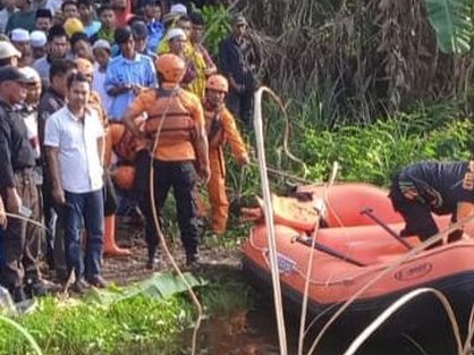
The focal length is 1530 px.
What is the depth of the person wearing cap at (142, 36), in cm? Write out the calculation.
Edge pixels: (136, 19), (145, 55)
Real size: about 29.4 cm
Apparent size = sqrt((145 - 136)^2 + (55 - 19)^2) = 37 px
Depth = focal length * real size / apparent size = 1530 * 29.4 / 37 = 1215.7 cm
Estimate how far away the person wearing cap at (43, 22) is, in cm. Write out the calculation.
Edge pixels: (45, 7), (45, 34)
Real size: about 23.9 cm
Apparent size = 34 - 7 = 27 px
Depth = focal length * real size / apparent size = 1530 * 23.9 / 27 = 1354.3 cm
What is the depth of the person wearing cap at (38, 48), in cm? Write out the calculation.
Edge pixels: (35, 30), (39, 61)
Real size: about 25.7 cm
Apparent size = sqrt((39 - 35)^2 + (61 - 30)^2) = 31 px
Depth = focal length * real size / apparent size = 1530 * 25.7 / 31 = 1268.4 cm
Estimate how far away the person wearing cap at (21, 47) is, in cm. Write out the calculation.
Edge pixels: (20, 28), (24, 65)
Real size: about 29.3 cm
Apparent size = sqrt((24 - 20)^2 + (65 - 28)^2) = 37 px
Depth = focal length * real size / apparent size = 1530 * 29.3 / 37 = 1211.6 cm
